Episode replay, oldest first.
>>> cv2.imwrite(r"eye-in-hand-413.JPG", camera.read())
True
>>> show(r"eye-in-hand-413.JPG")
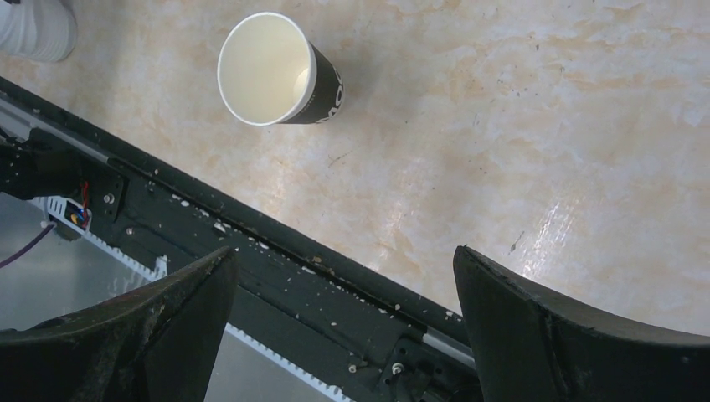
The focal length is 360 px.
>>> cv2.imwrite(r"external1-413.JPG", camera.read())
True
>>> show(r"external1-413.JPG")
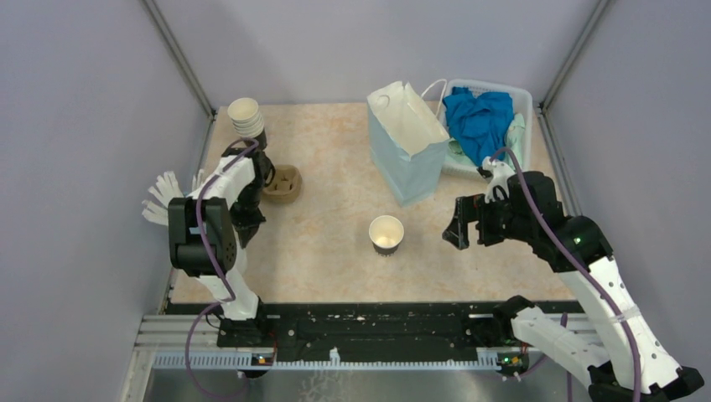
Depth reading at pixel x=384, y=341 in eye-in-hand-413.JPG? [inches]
15.3 inches.
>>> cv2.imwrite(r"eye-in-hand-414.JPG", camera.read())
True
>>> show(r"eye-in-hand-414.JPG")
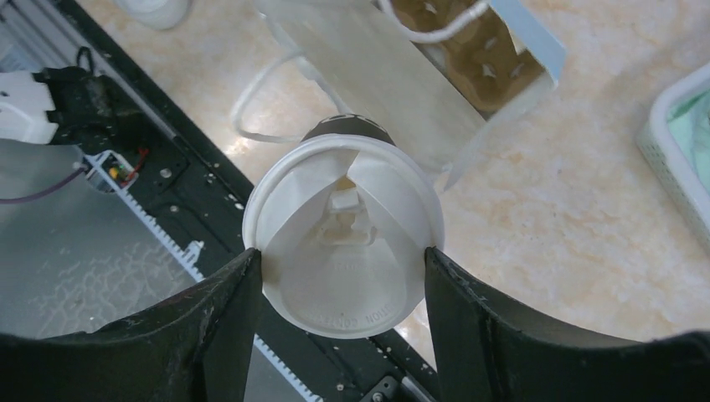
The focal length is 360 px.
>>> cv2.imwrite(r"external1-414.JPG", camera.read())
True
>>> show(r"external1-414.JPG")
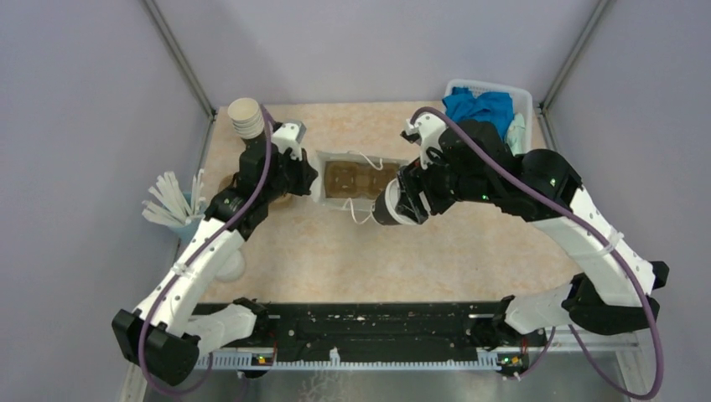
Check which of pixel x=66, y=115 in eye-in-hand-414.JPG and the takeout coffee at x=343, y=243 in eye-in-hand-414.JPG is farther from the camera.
Pixel x=66, y=115 in eye-in-hand-414.JPG.
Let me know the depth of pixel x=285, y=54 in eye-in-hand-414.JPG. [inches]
20.3 inches.
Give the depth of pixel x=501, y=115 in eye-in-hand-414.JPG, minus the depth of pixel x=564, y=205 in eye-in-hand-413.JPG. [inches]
5.7 inches.
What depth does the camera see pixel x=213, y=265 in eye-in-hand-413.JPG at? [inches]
4.8 inches.
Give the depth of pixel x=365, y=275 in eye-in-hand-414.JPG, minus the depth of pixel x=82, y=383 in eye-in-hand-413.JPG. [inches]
3.5 inches.
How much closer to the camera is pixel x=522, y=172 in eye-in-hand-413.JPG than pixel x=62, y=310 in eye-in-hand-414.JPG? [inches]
8.8 inches.
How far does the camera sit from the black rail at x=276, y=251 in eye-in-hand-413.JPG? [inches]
16.9 inches.
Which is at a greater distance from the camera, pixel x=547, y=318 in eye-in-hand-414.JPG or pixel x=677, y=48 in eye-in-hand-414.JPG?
Pixel x=677, y=48 in eye-in-hand-414.JPG.
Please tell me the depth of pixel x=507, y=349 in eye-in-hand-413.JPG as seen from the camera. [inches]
3.9 inches.
